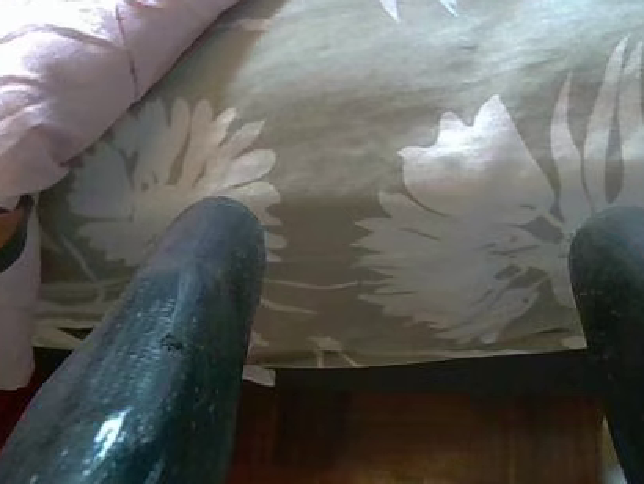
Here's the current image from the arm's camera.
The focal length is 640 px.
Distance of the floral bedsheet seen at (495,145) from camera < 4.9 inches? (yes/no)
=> No
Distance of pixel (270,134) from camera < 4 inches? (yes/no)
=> No
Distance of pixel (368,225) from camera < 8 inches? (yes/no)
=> No
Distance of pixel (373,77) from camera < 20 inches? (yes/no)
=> Yes
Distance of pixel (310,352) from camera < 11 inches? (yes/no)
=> No
